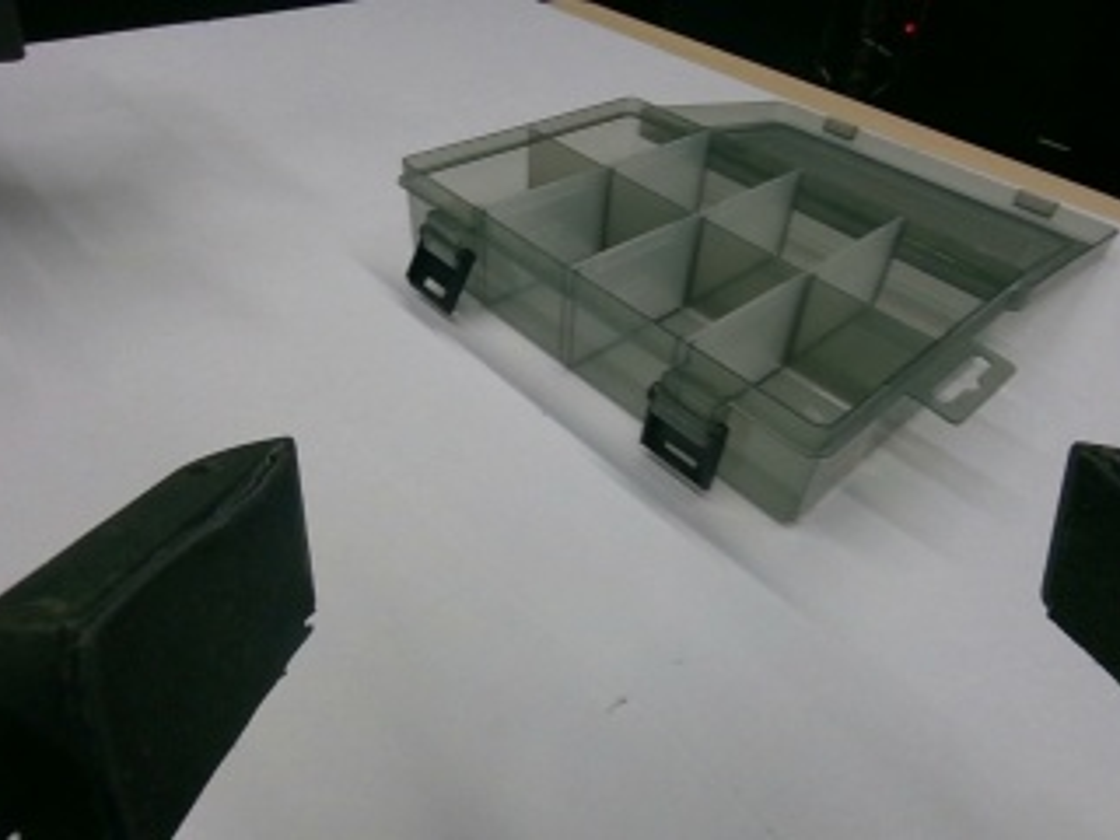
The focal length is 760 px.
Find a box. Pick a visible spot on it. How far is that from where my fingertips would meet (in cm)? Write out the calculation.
Where the fingertips would meet: at (671, 463), depth ≈ 11.2 cm
Box: at (757, 267), depth ≈ 26.9 cm
Forward = object depth - fingertip depth = 26.9 - 11.2 = 15.7 cm
Right of the fingertips ≈ 4.3 cm
Down from the fingertips ≈ -6.0 cm
Total distance = sqrt(forward^2 + right^2 + down^2) = sqrt(15.7^2 + 4.3^2 + (-6.0)^2) = 17.3 cm
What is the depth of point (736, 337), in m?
0.239
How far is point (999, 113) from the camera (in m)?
1.773
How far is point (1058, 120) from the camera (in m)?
1.701
